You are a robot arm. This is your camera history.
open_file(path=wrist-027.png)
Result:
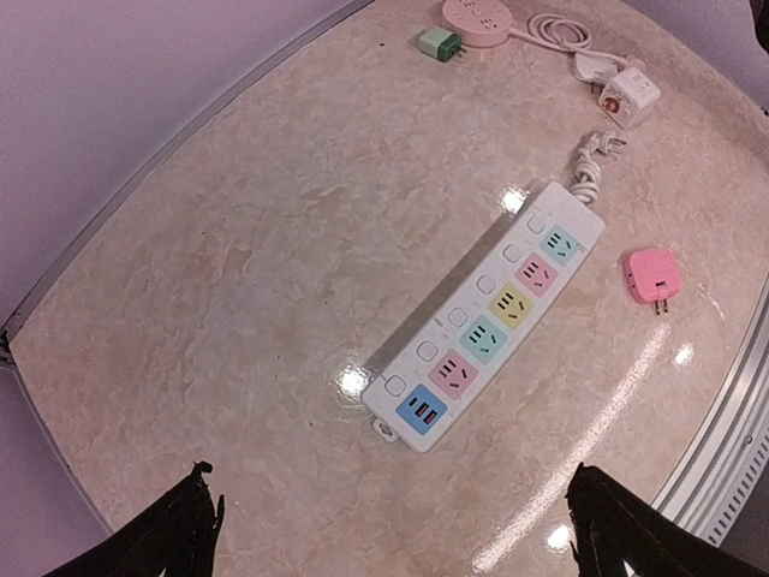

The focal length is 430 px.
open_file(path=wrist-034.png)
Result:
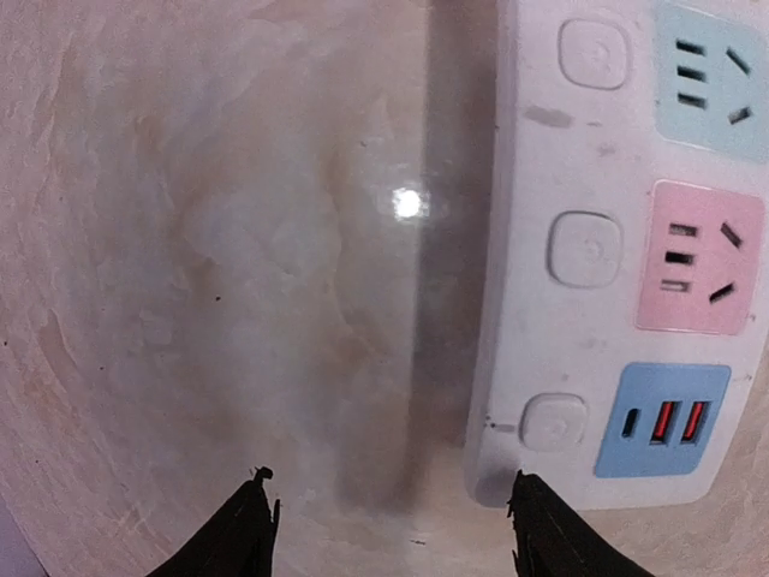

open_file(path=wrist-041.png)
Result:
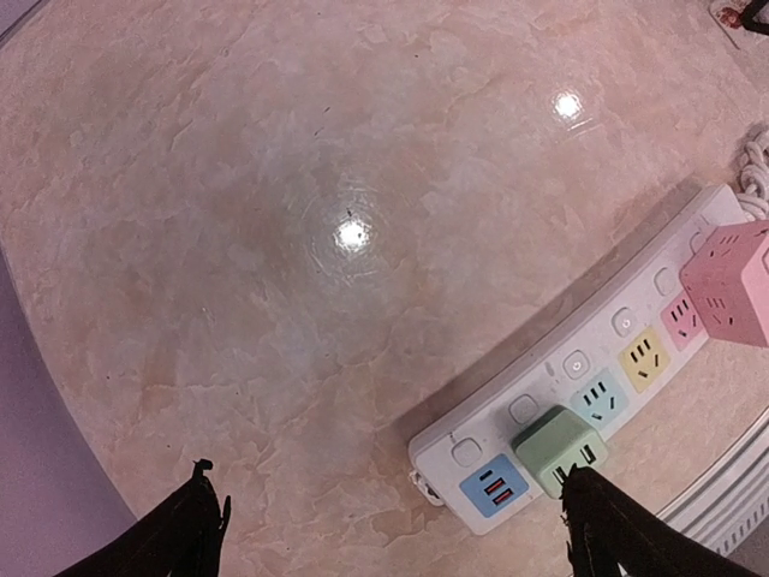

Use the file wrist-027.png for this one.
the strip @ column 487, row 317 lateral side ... right
